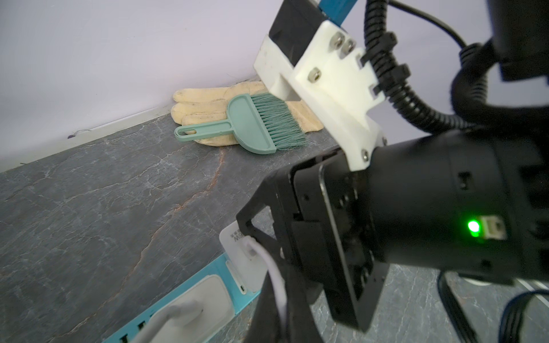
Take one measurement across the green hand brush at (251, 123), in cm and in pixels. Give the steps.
True span ≈ 19.8 cm
Edge pixels: (178, 127), (297, 122)
Span in the image = sqrt((297 - 178)^2 + (127 - 122)^2) = 119 px
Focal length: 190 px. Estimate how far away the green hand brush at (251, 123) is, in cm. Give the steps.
Distance from the camera = focal length * true span / span in the image = 190 * 19.8 / 119 = 31.6 cm
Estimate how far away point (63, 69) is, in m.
0.24
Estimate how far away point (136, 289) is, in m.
0.19
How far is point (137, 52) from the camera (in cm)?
28.1
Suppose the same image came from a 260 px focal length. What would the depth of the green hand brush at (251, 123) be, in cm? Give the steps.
Distance from the camera = focal length * true span / span in the image = 260 * 19.8 / 119 = 43.3 cm
